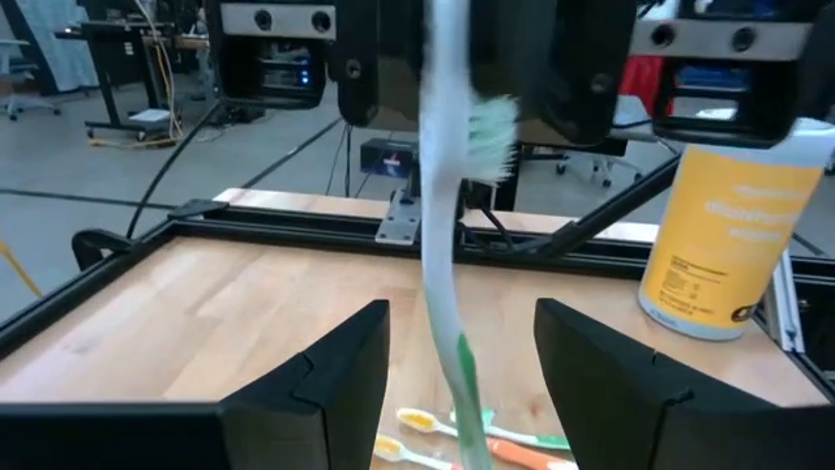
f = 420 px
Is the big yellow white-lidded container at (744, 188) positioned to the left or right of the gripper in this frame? right
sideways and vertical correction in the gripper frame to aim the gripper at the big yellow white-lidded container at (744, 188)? right: 268 mm and down: 27 mm
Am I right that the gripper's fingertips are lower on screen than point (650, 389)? no
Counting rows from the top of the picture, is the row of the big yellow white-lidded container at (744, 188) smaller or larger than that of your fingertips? smaller
